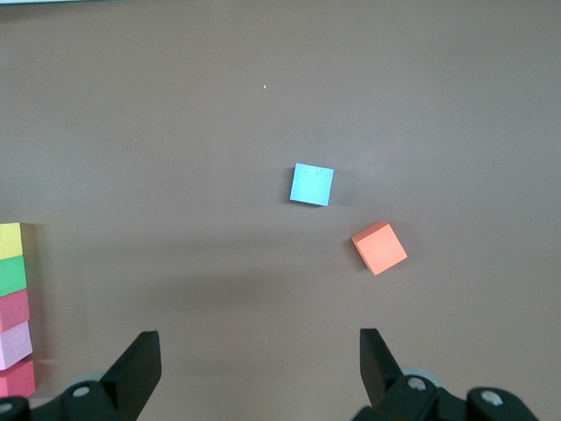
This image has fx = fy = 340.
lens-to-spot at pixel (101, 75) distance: 60 centimetres
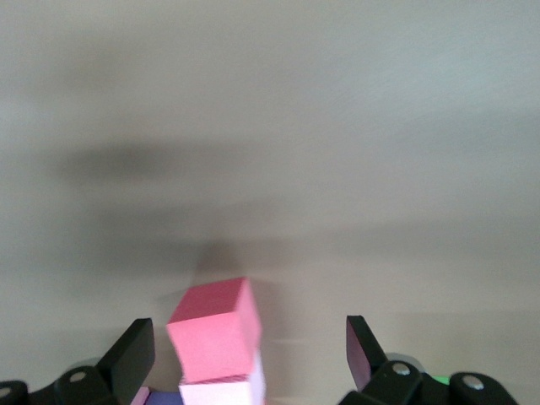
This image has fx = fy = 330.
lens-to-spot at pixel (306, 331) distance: 32 centimetres
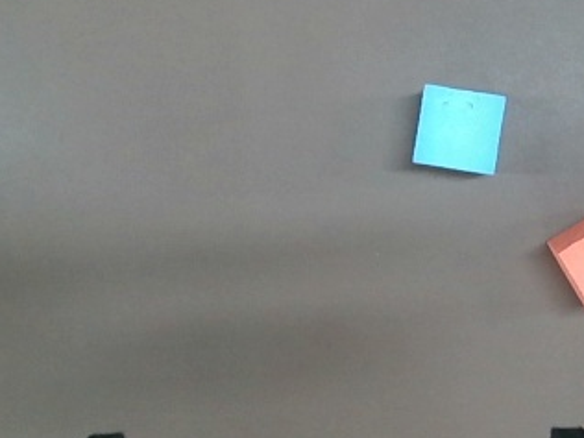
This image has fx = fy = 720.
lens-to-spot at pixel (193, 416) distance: 64 centimetres
